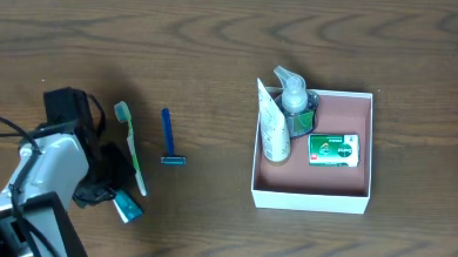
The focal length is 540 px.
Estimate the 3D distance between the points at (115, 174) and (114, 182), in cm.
1.3
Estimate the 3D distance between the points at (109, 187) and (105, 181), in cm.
3.5
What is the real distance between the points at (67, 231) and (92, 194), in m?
0.359
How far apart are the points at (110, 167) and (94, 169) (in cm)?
7.0
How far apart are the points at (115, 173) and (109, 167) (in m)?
0.035
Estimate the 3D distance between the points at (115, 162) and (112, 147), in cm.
2.6
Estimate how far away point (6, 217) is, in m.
0.493
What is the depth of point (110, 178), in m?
0.824
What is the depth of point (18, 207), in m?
0.490
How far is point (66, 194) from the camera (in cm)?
58.4
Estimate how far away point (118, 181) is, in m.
0.844
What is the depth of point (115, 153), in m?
0.852
